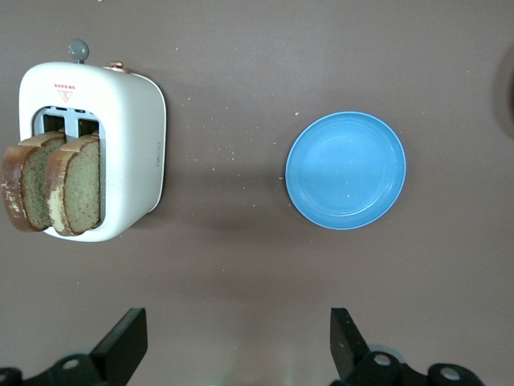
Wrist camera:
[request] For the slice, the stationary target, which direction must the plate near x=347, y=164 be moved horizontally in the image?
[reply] left
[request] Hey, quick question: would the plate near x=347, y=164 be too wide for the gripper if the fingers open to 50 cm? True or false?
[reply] false
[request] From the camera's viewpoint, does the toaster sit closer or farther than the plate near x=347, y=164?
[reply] closer
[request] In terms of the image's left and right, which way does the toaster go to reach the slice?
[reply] left
